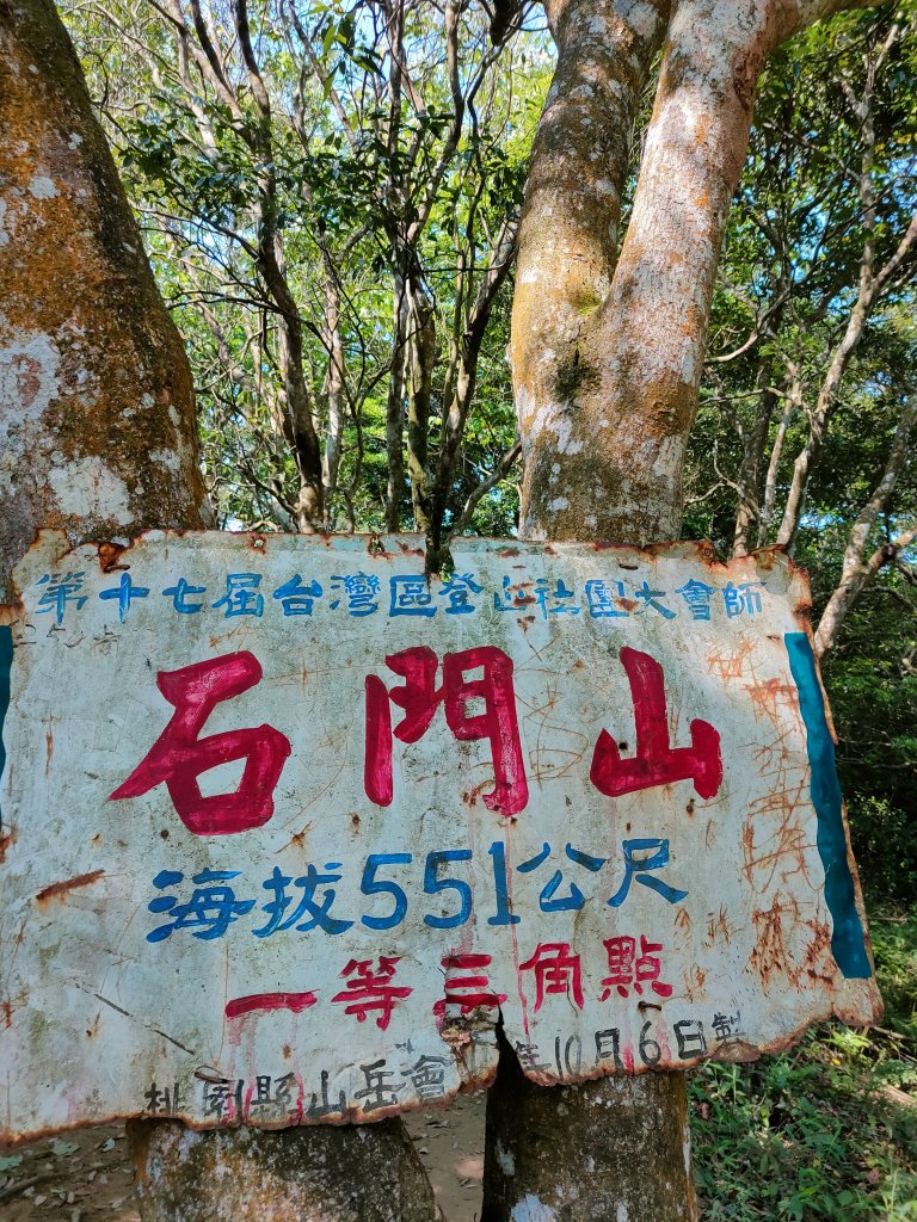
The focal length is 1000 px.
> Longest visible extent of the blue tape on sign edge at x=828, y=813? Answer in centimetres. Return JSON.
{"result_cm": 24.0}
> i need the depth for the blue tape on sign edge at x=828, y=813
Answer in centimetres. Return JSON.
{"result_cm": 68.2}
